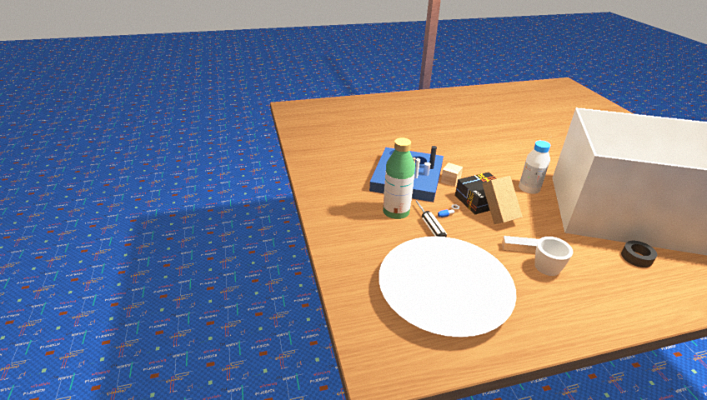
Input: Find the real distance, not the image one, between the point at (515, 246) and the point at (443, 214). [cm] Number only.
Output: 15.0
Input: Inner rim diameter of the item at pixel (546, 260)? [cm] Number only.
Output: 4.8
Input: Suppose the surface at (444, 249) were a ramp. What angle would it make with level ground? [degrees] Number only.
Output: 25
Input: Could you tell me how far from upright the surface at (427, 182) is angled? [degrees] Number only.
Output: 90
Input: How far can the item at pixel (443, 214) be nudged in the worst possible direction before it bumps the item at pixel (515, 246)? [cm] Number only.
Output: 11.2
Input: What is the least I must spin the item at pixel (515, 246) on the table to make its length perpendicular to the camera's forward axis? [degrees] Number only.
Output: 8
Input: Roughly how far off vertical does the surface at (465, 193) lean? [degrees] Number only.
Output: 1
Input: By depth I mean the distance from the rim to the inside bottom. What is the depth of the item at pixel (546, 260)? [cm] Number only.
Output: 3.9
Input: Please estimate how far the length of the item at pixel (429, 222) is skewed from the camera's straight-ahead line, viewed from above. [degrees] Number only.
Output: 18
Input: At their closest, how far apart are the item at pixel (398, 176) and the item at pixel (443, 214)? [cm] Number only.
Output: 5.6
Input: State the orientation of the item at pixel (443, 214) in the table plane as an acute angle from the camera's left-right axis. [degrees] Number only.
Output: 18
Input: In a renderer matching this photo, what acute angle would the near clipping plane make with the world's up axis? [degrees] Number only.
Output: 36
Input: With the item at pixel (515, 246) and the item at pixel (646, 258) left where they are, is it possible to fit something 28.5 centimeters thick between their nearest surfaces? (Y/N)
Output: N
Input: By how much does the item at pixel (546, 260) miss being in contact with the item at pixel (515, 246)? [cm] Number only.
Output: 0.7
